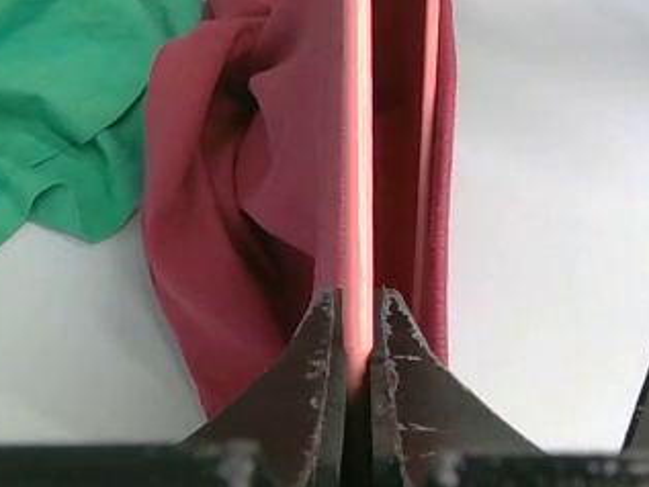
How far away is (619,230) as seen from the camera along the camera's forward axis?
1.403ft

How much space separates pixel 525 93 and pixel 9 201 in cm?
28.1

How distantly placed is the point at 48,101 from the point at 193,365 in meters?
0.15

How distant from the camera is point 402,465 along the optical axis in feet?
0.24

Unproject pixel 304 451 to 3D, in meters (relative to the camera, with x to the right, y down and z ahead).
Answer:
(-0.002, 0.020, 0.078)

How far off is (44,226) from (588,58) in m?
0.32

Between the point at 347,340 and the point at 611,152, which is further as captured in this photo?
the point at 611,152

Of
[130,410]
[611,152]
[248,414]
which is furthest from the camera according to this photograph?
[611,152]

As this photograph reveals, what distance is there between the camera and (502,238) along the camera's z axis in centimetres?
41.7

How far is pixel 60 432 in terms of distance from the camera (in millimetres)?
355

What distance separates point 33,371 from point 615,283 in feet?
0.95

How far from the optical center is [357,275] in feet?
0.37

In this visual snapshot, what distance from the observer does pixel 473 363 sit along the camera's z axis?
389mm

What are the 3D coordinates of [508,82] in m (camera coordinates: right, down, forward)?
(0.107, -0.093, 0.454)

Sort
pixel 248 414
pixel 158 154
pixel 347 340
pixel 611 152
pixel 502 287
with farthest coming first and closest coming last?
pixel 611 152
pixel 502 287
pixel 158 154
pixel 347 340
pixel 248 414

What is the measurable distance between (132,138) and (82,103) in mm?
28

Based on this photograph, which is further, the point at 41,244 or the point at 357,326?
the point at 41,244

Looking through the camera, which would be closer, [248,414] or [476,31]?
[248,414]

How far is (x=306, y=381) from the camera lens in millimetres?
100

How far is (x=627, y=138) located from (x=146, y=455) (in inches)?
18.08

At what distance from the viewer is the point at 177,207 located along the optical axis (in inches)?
12.97

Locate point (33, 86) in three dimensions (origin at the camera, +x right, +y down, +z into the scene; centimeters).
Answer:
(-13.7, -7.4, 38.2)

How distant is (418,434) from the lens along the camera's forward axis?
3.24 inches
